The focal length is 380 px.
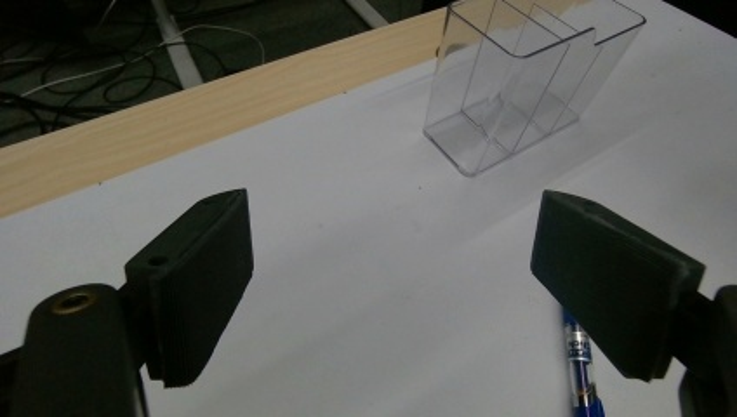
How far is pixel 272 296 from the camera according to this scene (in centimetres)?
22.5

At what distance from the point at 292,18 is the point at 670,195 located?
5.047ft

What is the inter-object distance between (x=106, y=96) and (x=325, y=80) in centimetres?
119.2

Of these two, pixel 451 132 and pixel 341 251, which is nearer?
pixel 341 251

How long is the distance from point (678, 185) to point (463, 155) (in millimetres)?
167

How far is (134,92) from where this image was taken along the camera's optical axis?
1.23 metres

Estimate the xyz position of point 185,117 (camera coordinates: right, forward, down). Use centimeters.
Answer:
(-16.3, 33.4, -8.1)

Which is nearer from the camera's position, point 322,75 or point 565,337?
point 565,337

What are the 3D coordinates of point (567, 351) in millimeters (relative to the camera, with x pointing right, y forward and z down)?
(112, 210, 80)

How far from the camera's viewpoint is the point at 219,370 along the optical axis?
0.20 metres

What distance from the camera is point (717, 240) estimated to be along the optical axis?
256 millimetres

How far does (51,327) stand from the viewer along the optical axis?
0.191ft

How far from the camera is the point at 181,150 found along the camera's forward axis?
312mm

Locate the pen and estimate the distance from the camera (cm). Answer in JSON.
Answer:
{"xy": [581, 369], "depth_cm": 20.1}

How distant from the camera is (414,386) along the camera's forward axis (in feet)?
0.65

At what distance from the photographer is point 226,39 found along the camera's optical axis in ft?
4.65

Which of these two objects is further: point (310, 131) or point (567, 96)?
point (310, 131)
